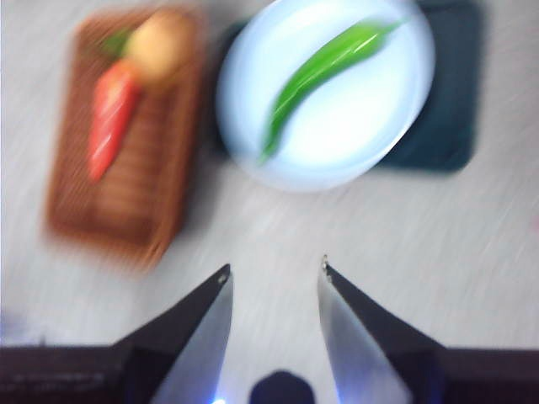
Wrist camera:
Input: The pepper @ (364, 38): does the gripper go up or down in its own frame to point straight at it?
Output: up
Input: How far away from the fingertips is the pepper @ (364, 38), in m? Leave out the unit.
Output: 0.279
